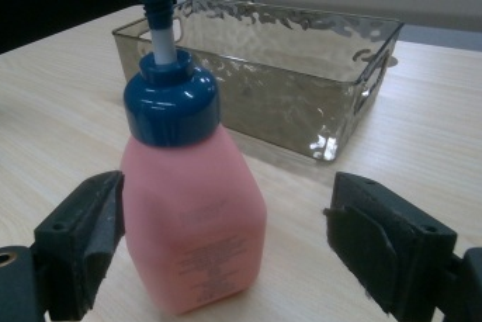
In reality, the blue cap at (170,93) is 3.4 centimetres wide.
